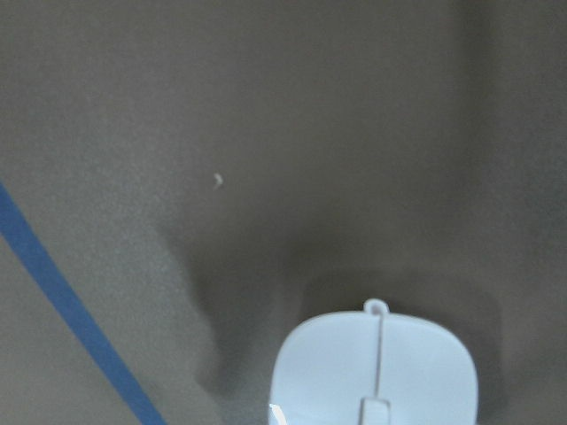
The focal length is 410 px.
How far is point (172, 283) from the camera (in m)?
0.126
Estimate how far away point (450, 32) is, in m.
0.085
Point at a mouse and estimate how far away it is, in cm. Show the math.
Location: (368, 367)
Endpoints: (275, 361), (472, 361)
Size in the image = 472 - 275 = 197 px
Physical size ≈ 5.7 cm
Distance = focal length × physical size / size in the image = 410 × 5.7 / 197 = 11.9 cm
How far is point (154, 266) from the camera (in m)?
0.124
